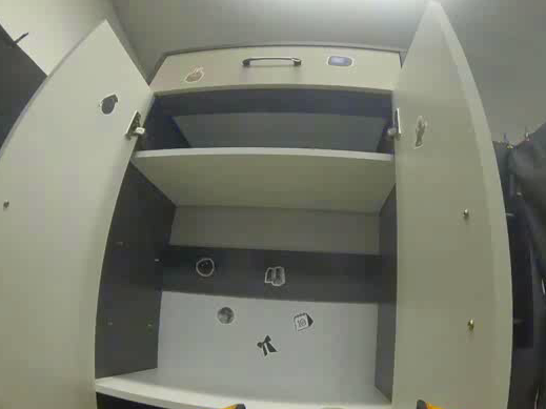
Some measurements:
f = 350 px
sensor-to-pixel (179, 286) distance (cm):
71.3
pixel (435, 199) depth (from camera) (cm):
32.1
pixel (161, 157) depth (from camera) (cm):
58.3
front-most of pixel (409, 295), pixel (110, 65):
pixel (409, 295)
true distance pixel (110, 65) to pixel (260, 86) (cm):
28.0
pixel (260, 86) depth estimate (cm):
60.4
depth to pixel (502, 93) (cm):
121.3
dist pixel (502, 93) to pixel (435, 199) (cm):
137.7
